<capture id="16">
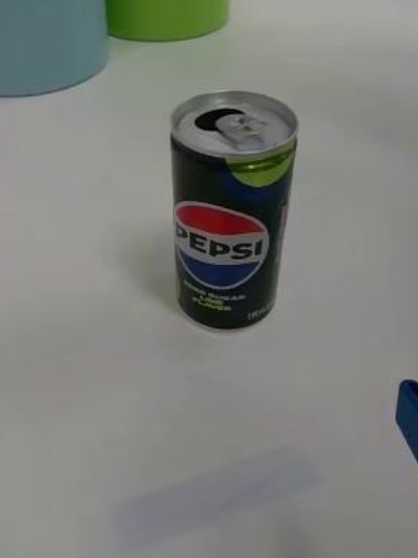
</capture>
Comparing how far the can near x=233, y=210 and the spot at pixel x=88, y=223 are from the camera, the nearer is the can near x=233, y=210.
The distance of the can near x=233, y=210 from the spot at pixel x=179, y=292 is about 71 millimetres.
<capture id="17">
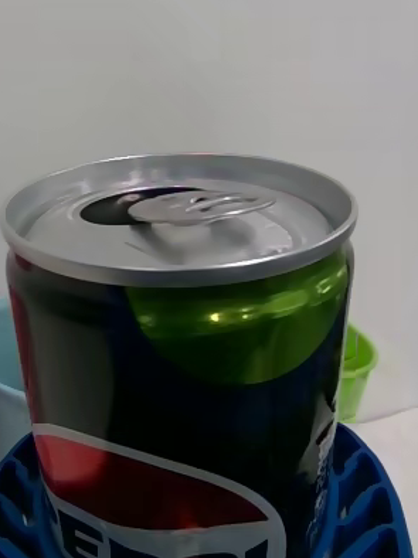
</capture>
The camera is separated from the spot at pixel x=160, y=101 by 429 millimetres.
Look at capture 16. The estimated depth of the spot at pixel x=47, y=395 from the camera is 251 millimetres.
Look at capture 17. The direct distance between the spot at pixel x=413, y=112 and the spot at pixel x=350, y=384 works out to 350 millimetres.
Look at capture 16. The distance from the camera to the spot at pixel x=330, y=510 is 214 millimetres.
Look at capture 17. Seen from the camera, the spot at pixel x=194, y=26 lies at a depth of 422 millimetres.
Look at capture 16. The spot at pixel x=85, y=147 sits 403 millimetres from the camera.
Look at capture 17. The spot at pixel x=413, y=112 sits 611 millimetres from the camera.
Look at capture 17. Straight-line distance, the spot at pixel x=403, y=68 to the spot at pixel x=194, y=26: 265 millimetres.
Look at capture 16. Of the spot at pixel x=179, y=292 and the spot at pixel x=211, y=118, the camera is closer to the spot at pixel x=211, y=118.
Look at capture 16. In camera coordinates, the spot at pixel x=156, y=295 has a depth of 295 millimetres.
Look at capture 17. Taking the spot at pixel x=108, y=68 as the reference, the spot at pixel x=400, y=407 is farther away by 451 millimetres.
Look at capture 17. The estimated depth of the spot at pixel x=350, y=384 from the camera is 414 millimetres.
